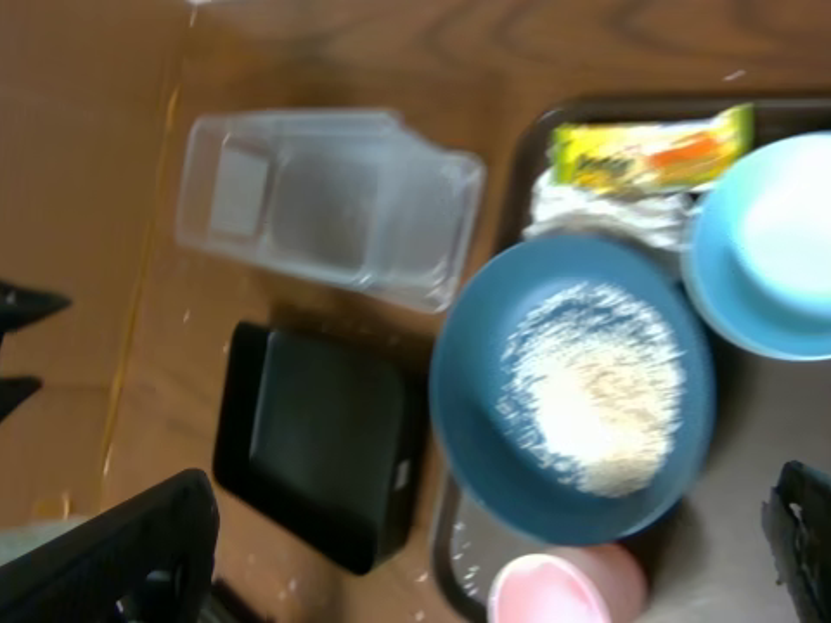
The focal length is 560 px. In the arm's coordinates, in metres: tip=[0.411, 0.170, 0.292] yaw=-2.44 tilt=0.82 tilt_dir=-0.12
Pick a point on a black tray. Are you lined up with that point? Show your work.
Black tray: at (790, 404)
Where the gripper would land, going straight down: (780, 424)
Gap right in the picture ≈ 0.006 m
Gap up in the picture ≈ 0.013 m
Picture right, in the arm's axes = (cos(yaw), sin(yaw)) = (cos(-2.44), sin(-2.44)) = (-0.764, -0.645)
Picture up, in the arm's axes = (-sin(yaw), cos(yaw)) = (0.645, -0.764)
Move = gap right * picture right + gap up * picture up = 0.006 * (-0.764, -0.645) + 0.013 * (0.645, -0.764) = (0.004, -0.014) m
Target = tip + move = (0.411, 0.170) + (0.004, -0.014) = (0.415, 0.156) m
Distance to move = sqrt(0.004^2 + (-0.014)^2) = 0.015 m
Lined up (within 0.02 m)? 0.015 < 0.02, so yes
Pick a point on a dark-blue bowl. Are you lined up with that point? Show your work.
Dark-blue bowl: at (570, 518)
Where the gripper would land, going straight down: (780, 424)
Gap right in the picture ≈ -0.128 m
Gap up in the picture ≈ -0.066 m
Picture right, in the arm's axes = (cos(yaw), sin(yaw)) = (cos(-2.44), sin(-2.44)) = (-0.764, -0.645)
Picture up, in the arm's axes = (-sin(yaw), cos(yaw)) = (0.645, -0.764)
Move = gap right * picture right + gap up * picture up = -0.128 * (-0.764, -0.645) + (-0.066) * (0.645, -0.764) = (0.055, 0.133) m
Target = tip + move = (0.411, 0.170) + (0.055, 0.133) = (0.466, 0.303) m
Distance to move = sqrt(0.055^2 + 0.133^2) = 0.144 m
Lined up (within 0.02 m)? 0.144 >= 0.02, so no
